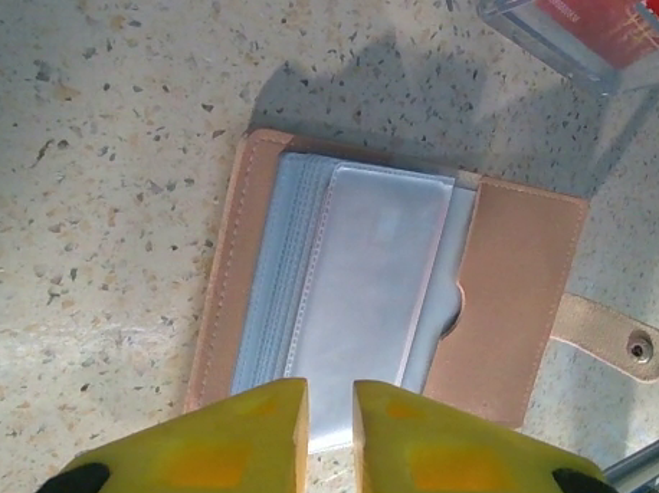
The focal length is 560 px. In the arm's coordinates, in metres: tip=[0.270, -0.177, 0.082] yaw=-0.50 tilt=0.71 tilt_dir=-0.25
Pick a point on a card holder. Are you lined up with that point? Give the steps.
Card holder: at (380, 291)
Where the gripper would land if it went straight down: (155, 268)
Error right in the picture ≈ 0.067 m
Error up in the picture ≈ -0.021 m
Picture right, in the arm's axes = (cos(yaw), sin(yaw)) = (cos(-0.50), sin(-0.50)) = (0.878, -0.479)
Picture up, in the arm's axes = (-sin(yaw), cos(yaw)) = (0.479, 0.878)
Move = error right × picture right + error up × picture up = 0.067 × (0.878, -0.479) + (-0.021) × (0.479, 0.878) = (0.049, -0.051) m
Goal = tip + move = (0.270, -0.177) + (0.049, -0.051) = (0.319, -0.228) m
Distance to move = √(0.049² + (-0.051)²) = 0.071 m
Lined up (within 0.02 m)? 0.071 ≥ 0.02, so no
